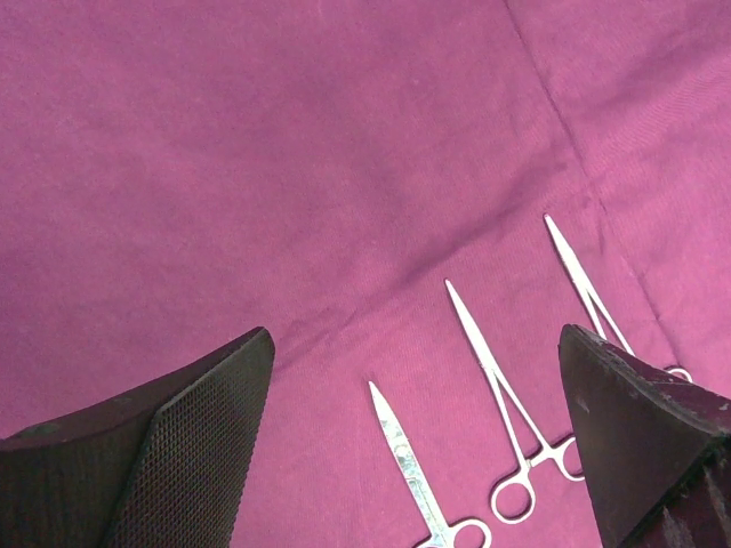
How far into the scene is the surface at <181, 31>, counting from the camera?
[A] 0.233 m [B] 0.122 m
A

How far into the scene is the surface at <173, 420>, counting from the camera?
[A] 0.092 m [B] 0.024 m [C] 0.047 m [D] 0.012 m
A

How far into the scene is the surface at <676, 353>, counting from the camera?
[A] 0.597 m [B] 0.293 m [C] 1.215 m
B

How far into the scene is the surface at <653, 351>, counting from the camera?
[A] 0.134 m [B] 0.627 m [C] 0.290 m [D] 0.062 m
C

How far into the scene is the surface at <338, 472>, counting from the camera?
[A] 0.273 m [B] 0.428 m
A

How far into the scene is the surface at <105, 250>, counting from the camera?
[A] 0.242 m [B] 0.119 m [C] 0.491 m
A

